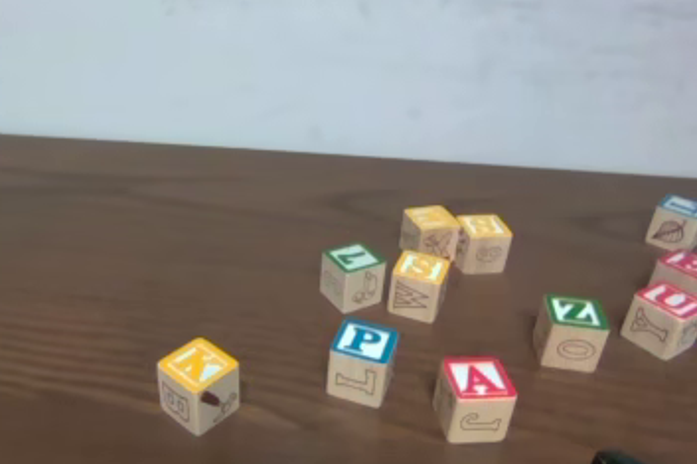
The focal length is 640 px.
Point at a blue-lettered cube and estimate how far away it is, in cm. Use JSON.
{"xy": [362, 350], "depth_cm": 32.6}
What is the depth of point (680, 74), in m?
0.538
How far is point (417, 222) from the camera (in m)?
0.441
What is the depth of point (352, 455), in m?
0.307
